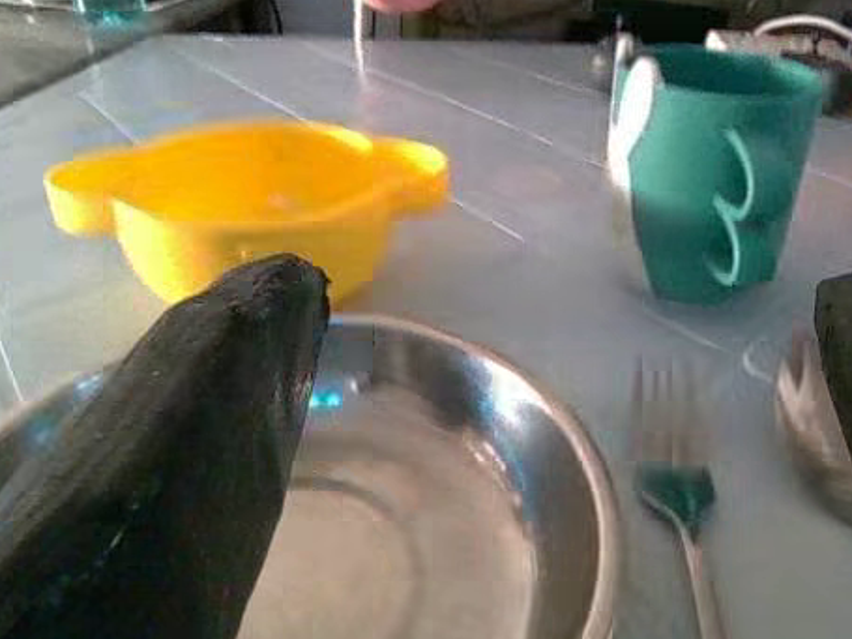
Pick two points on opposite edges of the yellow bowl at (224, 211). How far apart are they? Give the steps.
Actual size ≈ 13.4 cm
Edge pixels: (51, 211), (427, 211)
Size in the image = 427 - 51 = 376 px
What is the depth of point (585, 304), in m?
0.319
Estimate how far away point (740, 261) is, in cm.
26.8
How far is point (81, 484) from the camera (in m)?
0.056
